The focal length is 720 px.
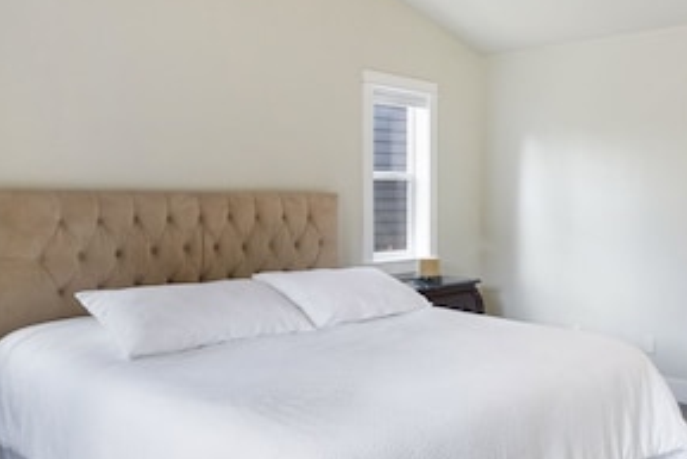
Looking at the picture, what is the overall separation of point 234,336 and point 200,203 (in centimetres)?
107

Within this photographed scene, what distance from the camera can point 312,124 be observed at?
460 centimetres

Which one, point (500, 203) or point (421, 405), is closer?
point (421, 405)

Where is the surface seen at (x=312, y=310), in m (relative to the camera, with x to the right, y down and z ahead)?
(-0.14, 0.39, 3.52)

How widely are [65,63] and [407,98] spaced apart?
2.45 meters

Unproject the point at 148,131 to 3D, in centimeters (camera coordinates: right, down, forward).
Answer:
(-101, -52, 387)

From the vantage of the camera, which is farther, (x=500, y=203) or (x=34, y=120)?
(x=500, y=203)

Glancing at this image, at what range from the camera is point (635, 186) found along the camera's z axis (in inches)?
189

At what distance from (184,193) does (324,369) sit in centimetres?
171

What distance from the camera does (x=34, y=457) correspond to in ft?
8.92

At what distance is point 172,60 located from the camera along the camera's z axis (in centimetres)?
394

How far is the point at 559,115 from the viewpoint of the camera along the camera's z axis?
5.21 m

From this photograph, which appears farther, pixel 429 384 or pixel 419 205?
pixel 419 205

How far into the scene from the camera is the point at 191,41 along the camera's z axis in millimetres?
4018

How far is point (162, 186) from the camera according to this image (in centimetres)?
393

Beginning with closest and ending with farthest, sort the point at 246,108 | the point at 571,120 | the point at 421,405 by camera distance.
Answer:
1. the point at 421,405
2. the point at 246,108
3. the point at 571,120

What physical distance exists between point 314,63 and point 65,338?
2.37 meters

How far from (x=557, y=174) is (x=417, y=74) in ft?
4.23

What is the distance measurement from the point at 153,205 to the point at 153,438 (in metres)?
1.83

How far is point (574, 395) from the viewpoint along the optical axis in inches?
96.9

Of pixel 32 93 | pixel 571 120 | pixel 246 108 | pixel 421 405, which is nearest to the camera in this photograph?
pixel 421 405

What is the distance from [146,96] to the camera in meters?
3.85

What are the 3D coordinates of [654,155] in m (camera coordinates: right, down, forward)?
(2.13, -0.50, 4.69)
